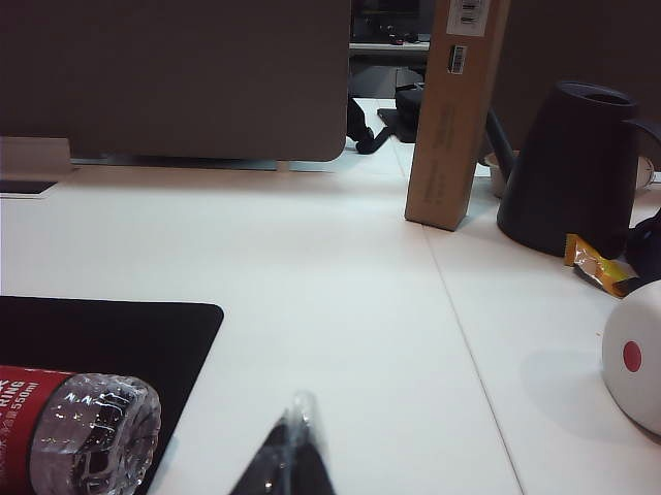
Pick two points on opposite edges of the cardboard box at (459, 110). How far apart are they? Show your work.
Real size ≈ 7.2 cm
Endpoints: (423, 104), (486, 116)
Size in the image = √((486 - 423)² + (116 - 104)²) = 64 px
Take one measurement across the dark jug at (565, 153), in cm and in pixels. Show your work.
Real size ≈ 18.1 cm
Endpoints: (534, 247), (589, 84)
Size in the image = √((589 - 534)² + (247 - 84)²) = 172 px
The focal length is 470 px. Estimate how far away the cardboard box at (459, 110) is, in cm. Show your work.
Distance from the camera = focal length × real size / size in the image = 470 × 7.2 / 64 = 52.9 cm
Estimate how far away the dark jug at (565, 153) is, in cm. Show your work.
Distance from the camera = focal length × real size / size in the image = 470 × 18.1 / 172 = 49.5 cm
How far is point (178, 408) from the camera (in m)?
0.307
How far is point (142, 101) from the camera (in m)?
0.707
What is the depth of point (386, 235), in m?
0.559
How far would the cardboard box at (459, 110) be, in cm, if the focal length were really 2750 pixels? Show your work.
Distance from the camera = focal length × real size / size in the image = 2750 × 7.2 / 64 = 309.4 cm
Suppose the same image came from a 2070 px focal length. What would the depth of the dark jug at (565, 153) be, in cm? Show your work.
Distance from the camera = focal length × real size / size in the image = 2070 × 18.1 / 172 = 217.8 cm
